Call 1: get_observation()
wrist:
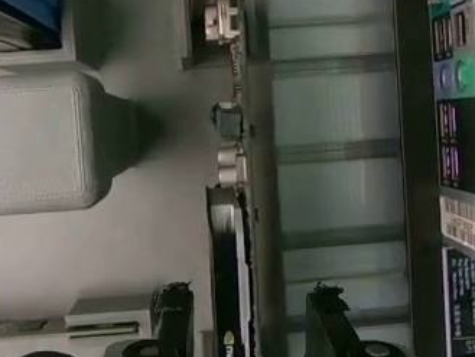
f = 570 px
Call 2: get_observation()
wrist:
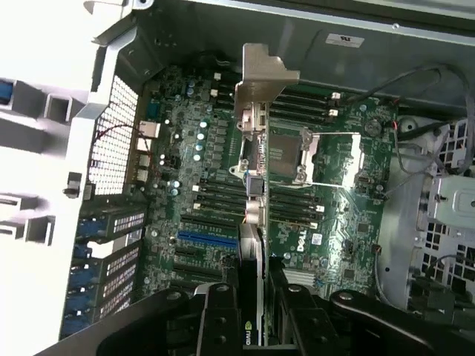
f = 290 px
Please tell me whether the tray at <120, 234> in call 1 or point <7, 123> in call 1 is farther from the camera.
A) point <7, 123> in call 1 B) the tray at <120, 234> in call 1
B

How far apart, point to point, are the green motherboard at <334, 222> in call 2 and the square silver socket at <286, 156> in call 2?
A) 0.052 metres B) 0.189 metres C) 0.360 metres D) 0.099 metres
D

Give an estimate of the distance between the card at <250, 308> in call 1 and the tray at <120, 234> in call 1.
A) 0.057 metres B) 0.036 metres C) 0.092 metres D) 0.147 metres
C

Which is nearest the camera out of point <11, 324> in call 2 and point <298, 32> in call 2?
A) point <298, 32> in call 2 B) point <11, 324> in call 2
A

